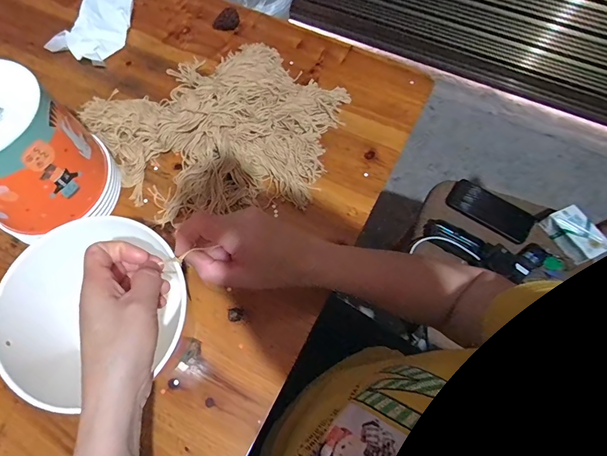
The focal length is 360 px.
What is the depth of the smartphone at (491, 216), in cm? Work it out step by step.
Edges: (450, 189), (529, 232)
Physical span across the line of sight ~ 19.7 cm
Span in pixels = sqrt((529 - 450)**2 + (232 - 189)**2) = 90 px
Depth = focal length * physical span / span in pixels = 360 * 19.7 / 90 = 78.8 cm
